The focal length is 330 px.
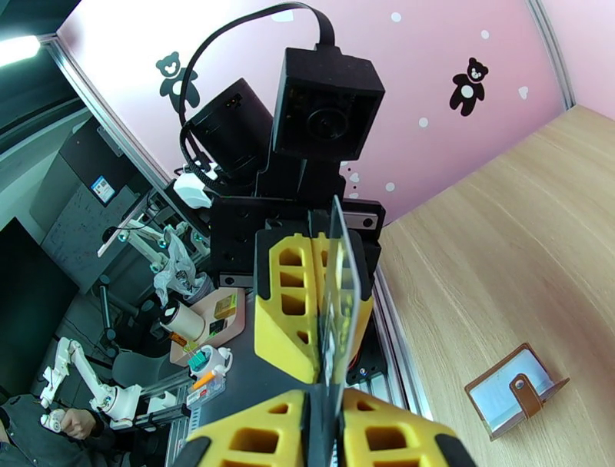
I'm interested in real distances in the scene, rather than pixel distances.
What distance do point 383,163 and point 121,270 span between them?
2923 millimetres

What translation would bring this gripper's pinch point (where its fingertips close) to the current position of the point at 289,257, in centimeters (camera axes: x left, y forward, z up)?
(1.7, 5.9, 4.1)

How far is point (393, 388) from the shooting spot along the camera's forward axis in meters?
0.43

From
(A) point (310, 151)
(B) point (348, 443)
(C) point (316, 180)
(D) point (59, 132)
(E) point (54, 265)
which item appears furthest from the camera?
(E) point (54, 265)

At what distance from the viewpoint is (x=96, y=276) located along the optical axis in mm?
2638

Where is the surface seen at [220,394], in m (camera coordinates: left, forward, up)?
(0.218, 0.617, -0.330)

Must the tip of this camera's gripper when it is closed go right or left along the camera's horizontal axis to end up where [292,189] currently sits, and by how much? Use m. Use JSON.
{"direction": "left", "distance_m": 0.021}

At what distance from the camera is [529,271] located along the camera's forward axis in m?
0.42

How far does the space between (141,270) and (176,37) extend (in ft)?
9.11

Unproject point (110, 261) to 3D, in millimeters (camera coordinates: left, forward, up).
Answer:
(2052, 2641, -197)

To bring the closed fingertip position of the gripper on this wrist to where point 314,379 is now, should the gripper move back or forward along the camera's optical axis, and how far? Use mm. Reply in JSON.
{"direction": "forward", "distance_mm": 27}

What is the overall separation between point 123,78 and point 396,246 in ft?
2.31

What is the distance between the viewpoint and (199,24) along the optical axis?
1.672 feet

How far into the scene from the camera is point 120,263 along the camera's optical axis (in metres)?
2.68

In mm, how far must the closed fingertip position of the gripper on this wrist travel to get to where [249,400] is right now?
560

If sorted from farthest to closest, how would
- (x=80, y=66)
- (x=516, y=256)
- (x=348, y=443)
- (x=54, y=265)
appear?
(x=54, y=265), (x=80, y=66), (x=516, y=256), (x=348, y=443)

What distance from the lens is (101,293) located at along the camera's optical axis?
2.16m

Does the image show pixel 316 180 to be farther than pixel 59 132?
No

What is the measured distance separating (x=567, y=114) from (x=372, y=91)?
0.80m

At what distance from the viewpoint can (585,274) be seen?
343mm

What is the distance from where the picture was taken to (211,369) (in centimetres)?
64.0

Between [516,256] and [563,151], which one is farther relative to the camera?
[563,151]

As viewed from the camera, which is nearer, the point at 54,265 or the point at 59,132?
the point at 59,132

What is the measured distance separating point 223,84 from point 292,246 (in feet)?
1.90

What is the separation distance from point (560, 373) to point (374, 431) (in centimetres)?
37.5

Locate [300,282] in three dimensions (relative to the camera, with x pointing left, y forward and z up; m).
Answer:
(0.009, 0.140, -0.018)

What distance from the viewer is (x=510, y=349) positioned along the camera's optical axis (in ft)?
1.18
